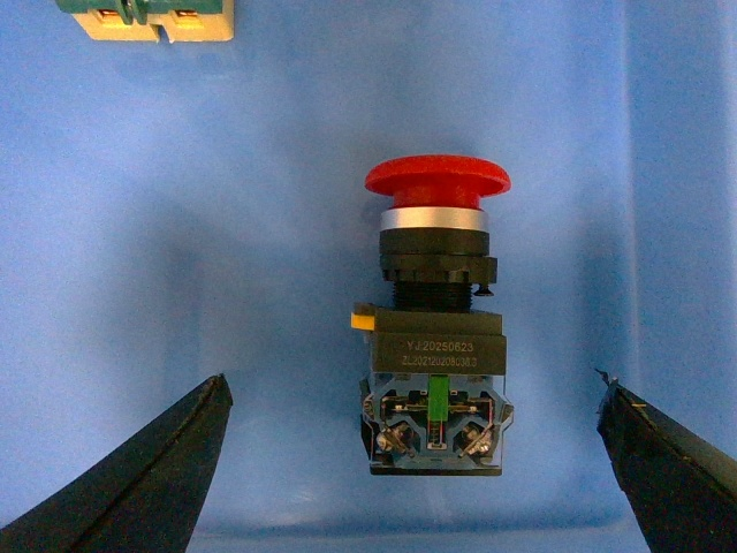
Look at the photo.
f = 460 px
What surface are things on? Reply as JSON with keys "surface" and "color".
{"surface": "smooth tray or bin", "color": "blue"}
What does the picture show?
A push-button switch with a red mushroom-shaped head lies in a blue tray, between two dark gripper fingers.
how far the flat blue plastic tray at (x=174, y=255) from the point at (x=145, y=17)
Answer in cm.
6.6 centimeters
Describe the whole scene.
A red-headed push-button switch with a black collar and a partly clear contact block lies on a smooth blue surface with raised edges. Two dark, ridged gripper fingers reach in from the lower left and lower right corners. Part of a green and yellowish object is visible at the top left.
